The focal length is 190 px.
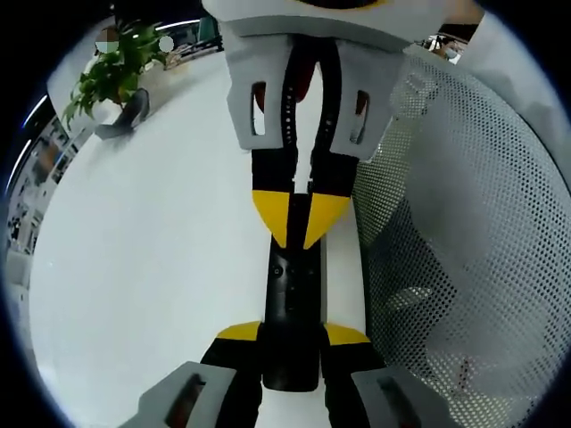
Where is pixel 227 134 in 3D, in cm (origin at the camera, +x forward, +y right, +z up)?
(22.2, -9.3, 13.1)

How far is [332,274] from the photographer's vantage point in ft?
0.459

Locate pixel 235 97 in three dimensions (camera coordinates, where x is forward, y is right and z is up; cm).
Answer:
(6.6, -2.6, 5.9)

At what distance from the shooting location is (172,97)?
1.121ft

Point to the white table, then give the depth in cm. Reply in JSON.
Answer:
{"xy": [152, 267], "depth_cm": 14.1}

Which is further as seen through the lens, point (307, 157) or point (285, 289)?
point (307, 157)

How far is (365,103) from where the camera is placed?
2.74 inches

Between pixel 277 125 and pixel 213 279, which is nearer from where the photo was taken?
pixel 277 125

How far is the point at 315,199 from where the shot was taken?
0.098m

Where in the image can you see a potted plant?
(112, 68)

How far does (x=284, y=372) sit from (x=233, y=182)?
173mm

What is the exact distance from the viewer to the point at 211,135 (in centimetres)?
22.4

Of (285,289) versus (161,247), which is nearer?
(285,289)

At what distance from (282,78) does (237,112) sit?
2.5cm

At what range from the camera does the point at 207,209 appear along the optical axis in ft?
0.550

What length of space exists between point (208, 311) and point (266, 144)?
12.6 cm

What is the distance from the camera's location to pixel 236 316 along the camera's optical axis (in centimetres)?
12.6

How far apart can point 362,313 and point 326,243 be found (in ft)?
0.205

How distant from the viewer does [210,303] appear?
130 millimetres

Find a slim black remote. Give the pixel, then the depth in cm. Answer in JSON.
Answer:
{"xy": [292, 285], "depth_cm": 11.7}
